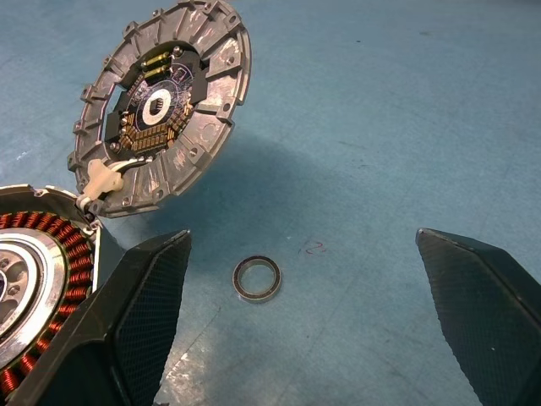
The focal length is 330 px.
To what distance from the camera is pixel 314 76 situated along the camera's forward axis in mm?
239

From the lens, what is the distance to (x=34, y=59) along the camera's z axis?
28.7 centimetres

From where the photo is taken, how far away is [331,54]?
254 mm

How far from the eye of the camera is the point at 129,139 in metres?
0.146

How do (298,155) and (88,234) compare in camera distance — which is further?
(298,155)

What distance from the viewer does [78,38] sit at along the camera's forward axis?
0.306 meters

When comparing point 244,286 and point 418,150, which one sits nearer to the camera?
point 244,286

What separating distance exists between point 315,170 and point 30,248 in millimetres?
138

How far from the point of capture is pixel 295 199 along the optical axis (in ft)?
0.569

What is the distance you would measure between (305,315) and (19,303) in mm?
107

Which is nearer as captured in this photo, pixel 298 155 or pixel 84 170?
pixel 84 170

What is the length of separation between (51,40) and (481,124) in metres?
0.362

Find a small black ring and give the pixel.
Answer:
(257, 279)

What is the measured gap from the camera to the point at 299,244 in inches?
6.20

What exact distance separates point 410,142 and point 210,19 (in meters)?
0.126

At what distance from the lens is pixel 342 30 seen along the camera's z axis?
0.275 m

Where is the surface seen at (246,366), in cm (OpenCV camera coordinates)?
(-0.8, 6.3, 12.9)

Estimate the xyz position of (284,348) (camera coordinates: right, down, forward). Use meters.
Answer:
(0.007, 0.058, 0.132)
